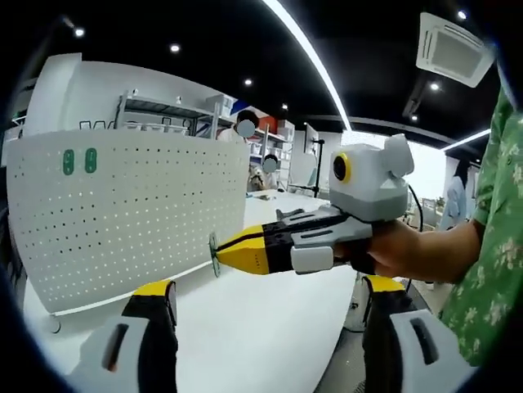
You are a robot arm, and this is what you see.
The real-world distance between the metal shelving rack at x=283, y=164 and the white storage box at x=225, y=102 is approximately two hundred seventy-three centimetres.
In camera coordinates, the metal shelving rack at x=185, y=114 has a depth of two hundred thirty-five centimetres.
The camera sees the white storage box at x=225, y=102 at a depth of two hundred sixty-three centimetres.
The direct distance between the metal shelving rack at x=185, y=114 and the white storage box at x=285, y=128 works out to three hundred seventeen centimetres.
